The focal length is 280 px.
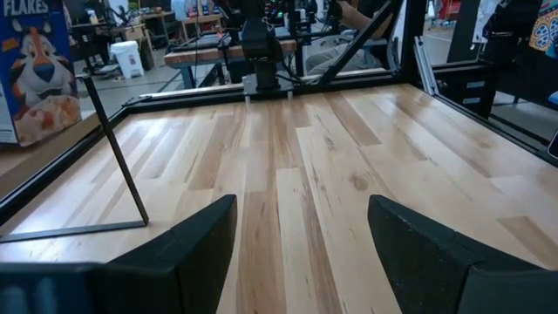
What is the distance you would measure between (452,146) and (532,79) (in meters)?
2.453

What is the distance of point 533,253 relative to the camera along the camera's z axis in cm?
25.5

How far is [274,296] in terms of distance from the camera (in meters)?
0.243

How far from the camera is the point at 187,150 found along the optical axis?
51.4 cm

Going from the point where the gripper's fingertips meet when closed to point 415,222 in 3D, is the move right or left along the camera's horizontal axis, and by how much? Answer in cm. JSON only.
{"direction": "right", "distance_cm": 2.8}

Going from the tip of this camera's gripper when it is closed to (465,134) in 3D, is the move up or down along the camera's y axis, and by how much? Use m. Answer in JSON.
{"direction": "up", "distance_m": 0.060}

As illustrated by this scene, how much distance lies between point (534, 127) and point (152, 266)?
2.727 metres

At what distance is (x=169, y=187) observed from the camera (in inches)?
16.17

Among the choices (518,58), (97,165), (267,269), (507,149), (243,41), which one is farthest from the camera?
(518,58)

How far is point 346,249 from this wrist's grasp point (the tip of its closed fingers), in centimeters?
19.3

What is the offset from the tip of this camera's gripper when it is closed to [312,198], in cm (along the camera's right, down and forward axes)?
(3.0, 3.0, 24.7)

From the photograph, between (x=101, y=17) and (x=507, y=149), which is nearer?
(x=507, y=149)

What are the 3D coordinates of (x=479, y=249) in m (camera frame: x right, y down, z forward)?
(0.046, 0.021, 0.065)

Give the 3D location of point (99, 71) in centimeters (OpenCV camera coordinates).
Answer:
(-295.9, -143.2, 457.4)

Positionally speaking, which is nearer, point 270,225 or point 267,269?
point 267,269

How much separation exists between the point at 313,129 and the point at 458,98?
1.558ft

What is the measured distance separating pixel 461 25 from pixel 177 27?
383.7cm

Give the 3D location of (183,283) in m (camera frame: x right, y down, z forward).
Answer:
(-0.021, 0.027, 0.062)

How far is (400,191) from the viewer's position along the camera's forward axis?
35.1 centimetres

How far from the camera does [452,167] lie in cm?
38.3

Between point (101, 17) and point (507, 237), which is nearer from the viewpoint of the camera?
point (507, 237)

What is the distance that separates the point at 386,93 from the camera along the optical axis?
2.221 ft

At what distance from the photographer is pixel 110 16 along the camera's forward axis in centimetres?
405.2

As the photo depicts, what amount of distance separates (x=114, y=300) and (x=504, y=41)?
3.013 ft

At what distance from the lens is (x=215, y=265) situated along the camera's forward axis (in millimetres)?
81

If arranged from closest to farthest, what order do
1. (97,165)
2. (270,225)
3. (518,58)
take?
(270,225) → (97,165) → (518,58)

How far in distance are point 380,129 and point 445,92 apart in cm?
36.8
